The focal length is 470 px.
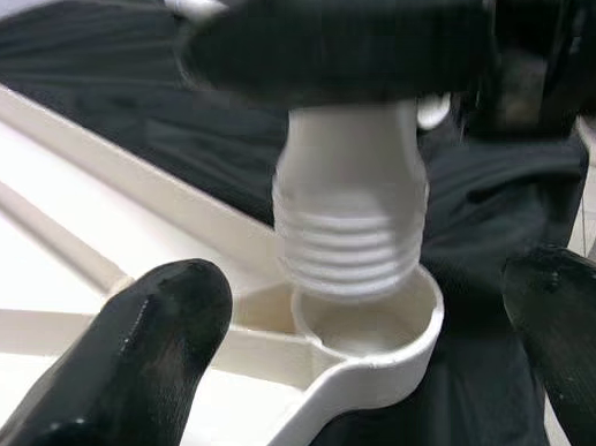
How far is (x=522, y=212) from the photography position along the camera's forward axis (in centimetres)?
25.1

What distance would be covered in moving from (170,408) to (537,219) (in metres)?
0.231

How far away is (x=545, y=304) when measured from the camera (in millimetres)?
82

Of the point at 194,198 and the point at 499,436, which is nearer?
the point at 499,436

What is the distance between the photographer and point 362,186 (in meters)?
0.119

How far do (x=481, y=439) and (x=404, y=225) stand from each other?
3.45 inches

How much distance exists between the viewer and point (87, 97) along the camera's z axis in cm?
43.6

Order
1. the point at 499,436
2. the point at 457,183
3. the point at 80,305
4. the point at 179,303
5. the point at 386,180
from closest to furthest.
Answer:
the point at 179,303 → the point at 386,180 → the point at 499,436 → the point at 80,305 → the point at 457,183

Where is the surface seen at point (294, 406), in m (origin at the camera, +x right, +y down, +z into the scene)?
(-0.001, 0.055, 0.140)

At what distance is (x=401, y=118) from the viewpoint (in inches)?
4.46

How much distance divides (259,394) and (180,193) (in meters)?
0.120

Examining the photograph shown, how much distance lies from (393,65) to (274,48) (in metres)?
0.022

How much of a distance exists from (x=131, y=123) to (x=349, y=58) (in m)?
0.332

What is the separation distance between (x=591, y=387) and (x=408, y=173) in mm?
68

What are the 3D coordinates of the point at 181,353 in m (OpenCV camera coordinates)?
(-0.019, 0.021, 0.077)

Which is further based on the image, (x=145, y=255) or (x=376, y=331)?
(x=145, y=255)

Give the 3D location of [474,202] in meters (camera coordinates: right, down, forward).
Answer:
(0.100, -0.012, 0.261)

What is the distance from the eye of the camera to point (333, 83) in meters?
0.088

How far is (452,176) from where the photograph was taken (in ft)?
0.927

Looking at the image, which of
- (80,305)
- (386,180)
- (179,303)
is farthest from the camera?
(80,305)

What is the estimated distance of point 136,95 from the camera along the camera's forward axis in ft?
1.404

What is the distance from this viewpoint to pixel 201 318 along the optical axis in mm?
87

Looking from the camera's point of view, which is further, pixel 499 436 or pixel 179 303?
pixel 499 436
